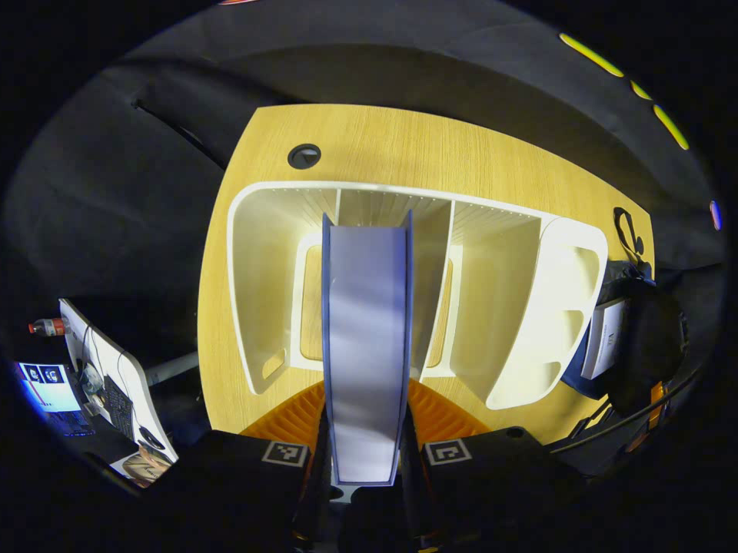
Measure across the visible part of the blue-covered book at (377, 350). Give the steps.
Actual size: about 3.9 cm
Opposite edges: (322, 349), (410, 351)
Apparent size = sqrt((410 - 322)^2 + (351 - 349)^2) = 88 px
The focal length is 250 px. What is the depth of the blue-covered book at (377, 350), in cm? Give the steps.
Depth = focal length * actual size / apparent size = 250 * 3.9 / 88 = 11.1 cm
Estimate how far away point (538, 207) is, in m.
0.349
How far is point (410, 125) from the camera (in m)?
0.354
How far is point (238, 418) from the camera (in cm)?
34.5
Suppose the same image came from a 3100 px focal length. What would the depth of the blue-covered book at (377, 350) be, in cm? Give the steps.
Depth = focal length * actual size / apparent size = 3100 * 3.9 / 88 = 137.4 cm
